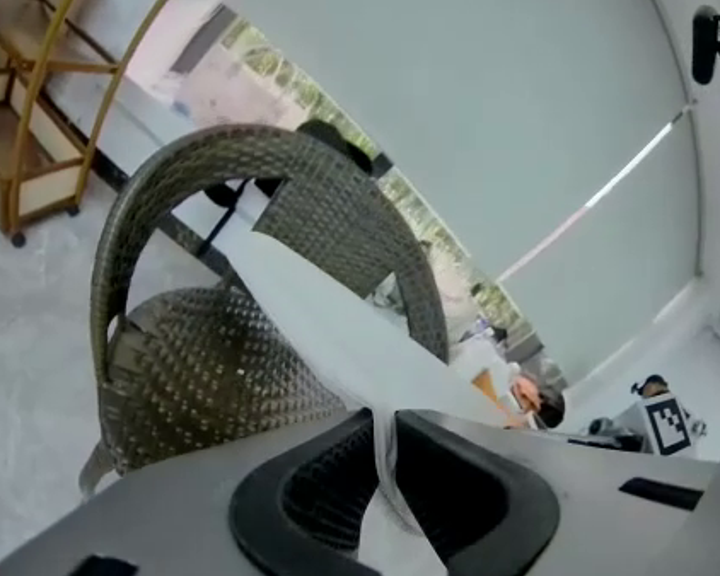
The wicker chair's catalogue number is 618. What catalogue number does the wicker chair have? The wicker chair's catalogue number is 618.
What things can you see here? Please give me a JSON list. ["wicker chair", "white cloth-like material", "black gripper fingers", "window blinds", "wheeled wooden shelf or cart", "pale floor", "black and white square marker"]
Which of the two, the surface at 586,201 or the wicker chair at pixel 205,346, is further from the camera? the surface at 586,201
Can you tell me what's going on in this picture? A gripper at the bottom of a tilted, wide-angle view pinches a piece of white, cloth-like material in front of a woven chair, with windows and partly lowered blinds behind.
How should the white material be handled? Gently, keeping it from snagging.
